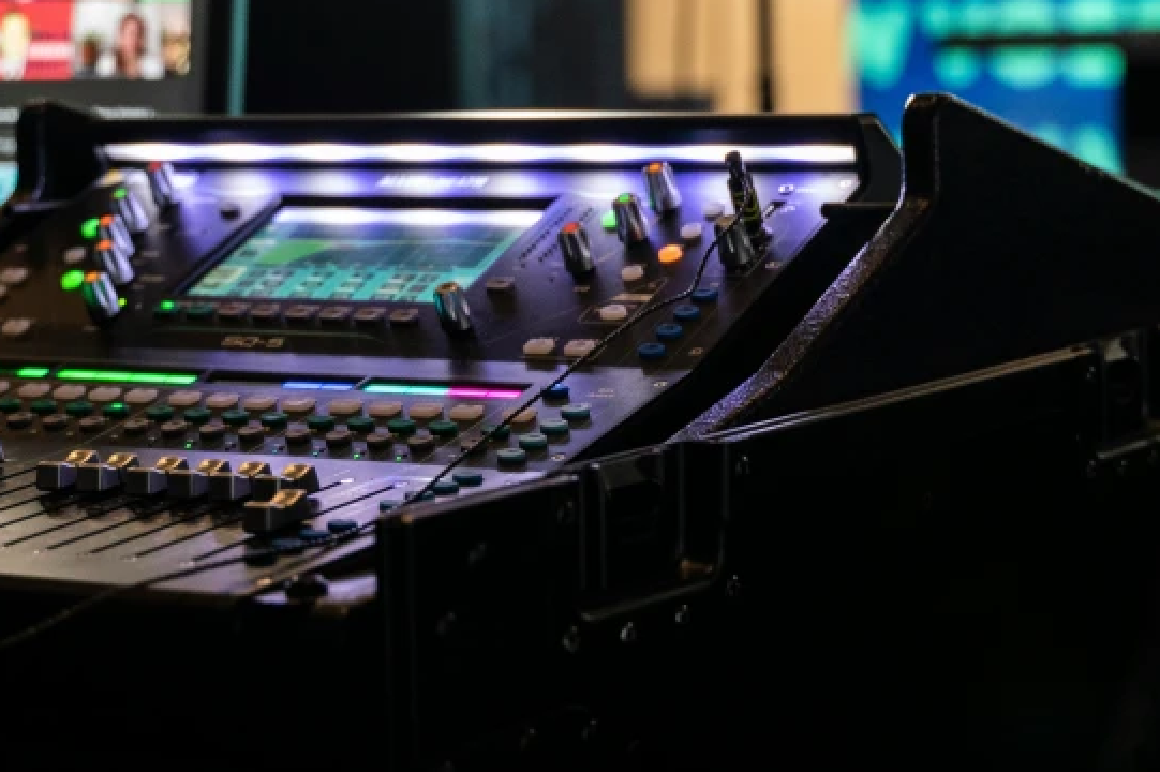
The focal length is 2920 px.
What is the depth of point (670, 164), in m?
1.304
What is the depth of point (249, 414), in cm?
119.7
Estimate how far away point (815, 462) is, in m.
1.138
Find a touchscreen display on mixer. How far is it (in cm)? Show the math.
Position in the image: (365, 254)
Edge pixels: (189, 288), (537, 219)
Size in the image = sqrt((537 - 189)^2 + (288 - 219)^2) = 355 px
Actual size ≈ 16.0 cm
Depth = focal length * actual size / size in the image = 2920 * 16.0 / 355 = 131.6 cm
